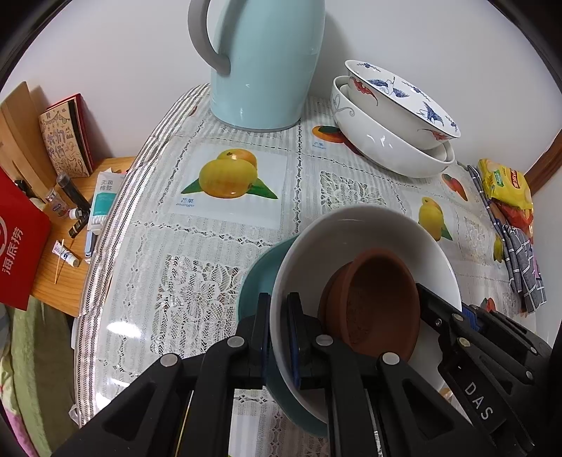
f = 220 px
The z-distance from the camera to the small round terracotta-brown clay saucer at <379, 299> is 12 cm.
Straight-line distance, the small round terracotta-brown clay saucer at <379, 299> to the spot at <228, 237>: 12 cm.
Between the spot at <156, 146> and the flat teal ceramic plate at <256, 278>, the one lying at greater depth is the spot at <156, 146>.
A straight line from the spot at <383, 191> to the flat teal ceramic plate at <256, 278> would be 19 cm long.
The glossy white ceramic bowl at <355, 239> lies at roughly 13 cm from the camera.
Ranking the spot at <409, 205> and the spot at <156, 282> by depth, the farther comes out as the spot at <409, 205>.
